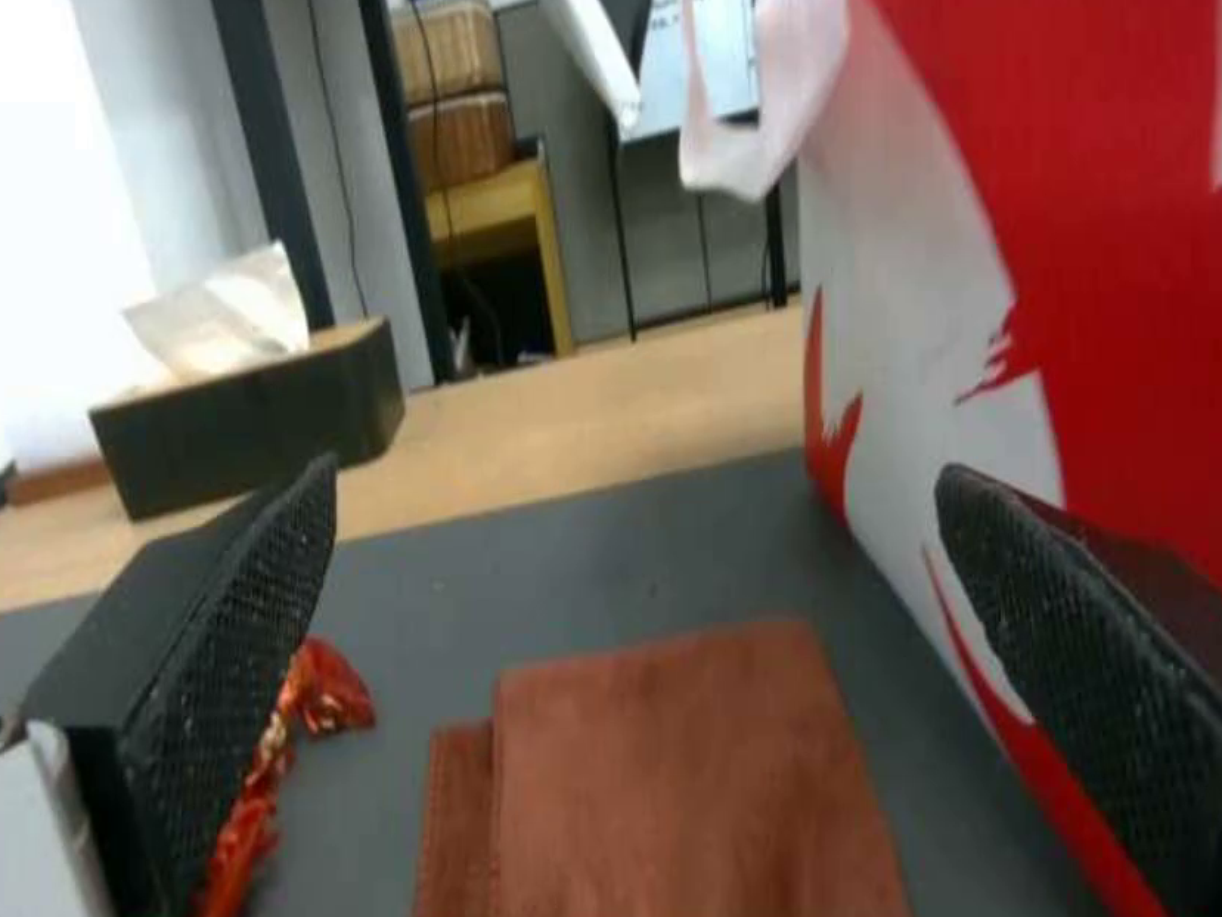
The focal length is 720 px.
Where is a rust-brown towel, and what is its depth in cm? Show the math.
Pixel: (676, 786)
Opposite edges: (430, 782), (868, 778)
Size in the image = √((868 − 430)² + (782 − 778)²) = 438 px
Real size ≈ 15.3 cm
Depth = focal length × real size / size in the image = 720 × 15.3 / 438 = 25.2 cm
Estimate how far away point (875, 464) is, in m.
0.274
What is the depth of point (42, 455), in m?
0.764
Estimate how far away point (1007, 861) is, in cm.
21.5
